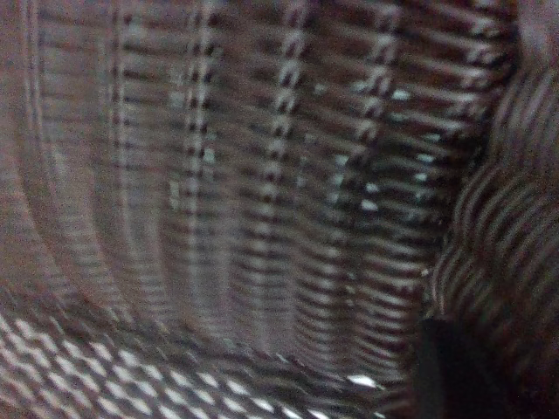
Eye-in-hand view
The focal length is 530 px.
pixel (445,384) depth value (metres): 0.097
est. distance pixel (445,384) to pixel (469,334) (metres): 0.024
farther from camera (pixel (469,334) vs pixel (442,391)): pixel (469,334)
